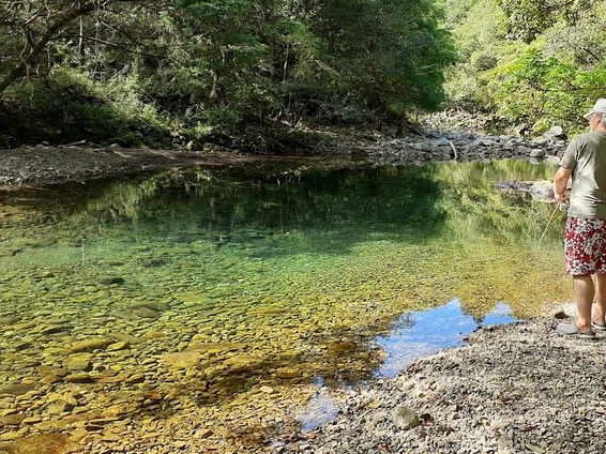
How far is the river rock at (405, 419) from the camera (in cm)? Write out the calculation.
Endpoints: (391, 418), (419, 418)
Physical size ≈ 17.6 cm
Size in the image = 419 - 391 = 28 px
Focal length ≈ 560 px
Depth = focal length * physical size / size in the image = 560 * 17.6 / 28 = 352.0 cm
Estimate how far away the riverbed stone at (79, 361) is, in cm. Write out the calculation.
Endpoints: (63, 363), (92, 362)
Physical size ≈ 25.0 cm
Size in the image = sqrt((92 - 63)^2 + (363 - 362)^2) = 29 px
Depth = focal length * physical size / size in the image = 560 * 25.0 / 29 = 482.8 cm
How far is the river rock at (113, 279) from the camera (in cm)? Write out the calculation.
Endpoints: (97, 280), (125, 280)
Physical size ≈ 36.4 cm
Size in the image = 125 - 97 = 28 px
Depth = focal length * physical size / size in the image = 560 * 36.4 / 28 = 728.0 cm
